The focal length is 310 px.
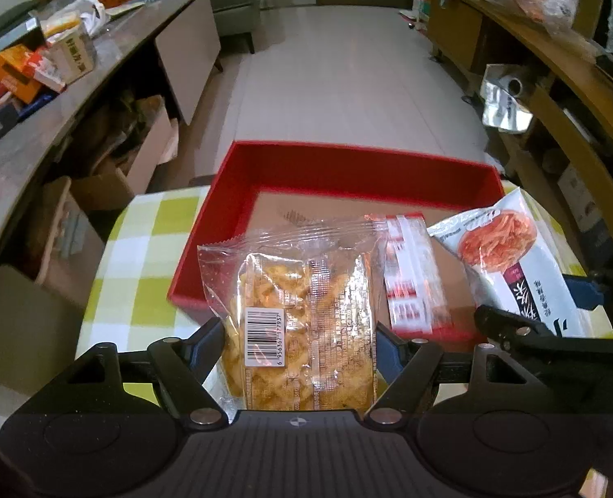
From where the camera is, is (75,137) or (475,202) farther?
(75,137)

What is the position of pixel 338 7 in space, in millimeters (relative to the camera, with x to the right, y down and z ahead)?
(235, -1672, 1617)

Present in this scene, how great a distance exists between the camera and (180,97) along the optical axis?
2.118ft

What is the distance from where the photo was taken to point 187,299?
210 mm

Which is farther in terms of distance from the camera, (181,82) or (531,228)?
(181,82)

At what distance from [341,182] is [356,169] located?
0.085 ft

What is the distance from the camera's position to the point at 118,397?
0.057 m

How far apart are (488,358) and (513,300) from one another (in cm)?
7.8

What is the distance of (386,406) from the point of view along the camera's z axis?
0.064 m

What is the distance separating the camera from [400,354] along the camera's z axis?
4.19 inches

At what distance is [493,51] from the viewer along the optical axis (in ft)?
2.281

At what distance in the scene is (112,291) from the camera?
11.48 inches

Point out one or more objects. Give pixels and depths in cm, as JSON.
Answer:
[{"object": "red box", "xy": [339, 159], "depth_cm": 30.0}, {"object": "white noodle-snack packet", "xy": [515, 261], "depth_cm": 13.9}, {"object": "red-and-white packet", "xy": [409, 273], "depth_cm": 27.1}]

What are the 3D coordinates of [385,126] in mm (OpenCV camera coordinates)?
(231, -359, 825)

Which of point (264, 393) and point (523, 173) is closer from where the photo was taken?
point (264, 393)

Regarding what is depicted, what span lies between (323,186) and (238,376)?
250 mm

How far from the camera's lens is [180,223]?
1.096 feet

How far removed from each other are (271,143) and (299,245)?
0.187 metres
